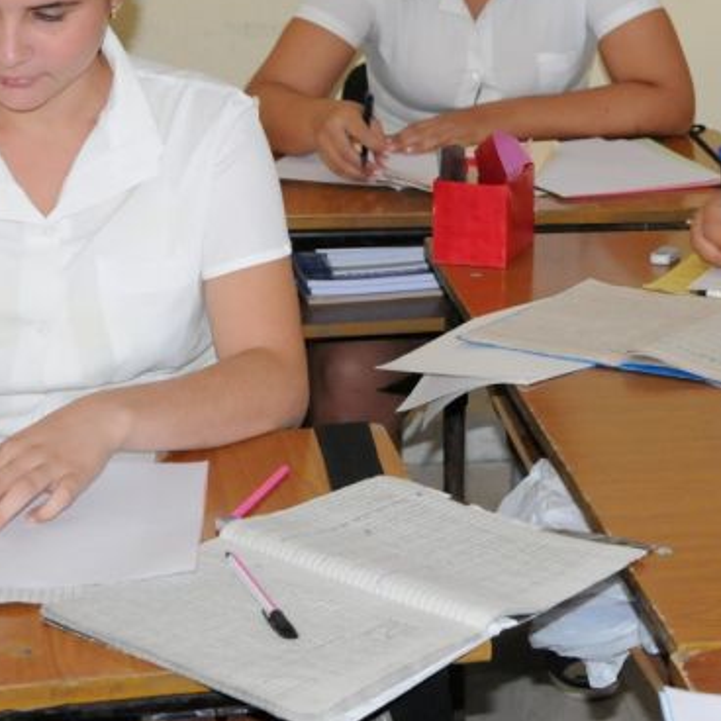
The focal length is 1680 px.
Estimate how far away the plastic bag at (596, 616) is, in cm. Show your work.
Opposite edges: (508, 492), (617, 681)
Actual span ≈ 22.5 cm
Apparent span = √((617 − 508)² + (681 − 492)²) = 218 px
Depth = focal length × actual span / apparent span = 1680 × 22.5 / 218 = 173.4 cm
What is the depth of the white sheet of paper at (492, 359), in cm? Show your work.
Opposite edges: (393, 359), (588, 367)
Actual span ≈ 22.4 cm
Apparent span = √((588 − 393)² + (367 − 359)²) = 195 px
Depth = focal length × actual span / apparent span = 1680 × 22.4 / 195 = 193.0 cm
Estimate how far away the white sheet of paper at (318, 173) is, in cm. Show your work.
Opposite edges: (279, 176), (437, 172)
Actual span ≈ 26.3 cm
Apparent span = √((437 − 279)² + (176 − 172)²) = 158 px
Depth = focal length × actual span / apparent span = 1680 × 26.3 / 158 = 279.6 cm
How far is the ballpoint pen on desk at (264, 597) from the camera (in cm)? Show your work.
Opposite edges: (226, 550), (292, 640)
Actual span ≈ 8.8 cm
Apparent span = √((292 − 226)² + (640 − 550)²) = 112 px
Depth = focal length × actual span / apparent span = 1680 × 8.8 / 112 = 132.0 cm
